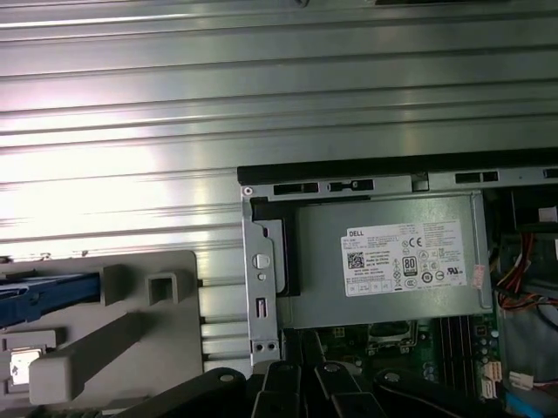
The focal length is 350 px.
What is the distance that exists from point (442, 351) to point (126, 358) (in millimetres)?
329

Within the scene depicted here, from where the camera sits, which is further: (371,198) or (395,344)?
(395,344)

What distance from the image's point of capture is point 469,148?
38.4 cm

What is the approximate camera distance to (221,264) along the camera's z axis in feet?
1.221

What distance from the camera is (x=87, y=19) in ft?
1.257

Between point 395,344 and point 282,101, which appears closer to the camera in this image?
point 395,344

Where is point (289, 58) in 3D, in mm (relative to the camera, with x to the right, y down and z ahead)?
(12, -174, 385)

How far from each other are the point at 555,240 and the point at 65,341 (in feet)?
1.746

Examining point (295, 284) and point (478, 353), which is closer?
point (295, 284)

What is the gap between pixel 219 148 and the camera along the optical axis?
0.379 metres

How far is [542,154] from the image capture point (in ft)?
0.695

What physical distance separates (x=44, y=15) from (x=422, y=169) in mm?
437

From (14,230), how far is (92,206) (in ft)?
0.291

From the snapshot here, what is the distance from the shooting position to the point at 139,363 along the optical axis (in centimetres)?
36.1

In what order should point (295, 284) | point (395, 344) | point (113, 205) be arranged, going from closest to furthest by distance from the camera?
1. point (295, 284)
2. point (395, 344)
3. point (113, 205)

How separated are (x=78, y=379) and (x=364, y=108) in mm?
361

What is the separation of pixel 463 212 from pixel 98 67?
393 mm

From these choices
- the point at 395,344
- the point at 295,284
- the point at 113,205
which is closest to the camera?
the point at 295,284

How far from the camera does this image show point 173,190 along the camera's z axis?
376mm

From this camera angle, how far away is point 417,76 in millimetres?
387

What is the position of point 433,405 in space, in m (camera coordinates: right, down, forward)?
(0.041, 0.051, 0.090)

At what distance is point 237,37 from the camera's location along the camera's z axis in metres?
0.385

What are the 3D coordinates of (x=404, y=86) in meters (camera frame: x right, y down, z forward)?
(0.142, -0.143, 0.386)
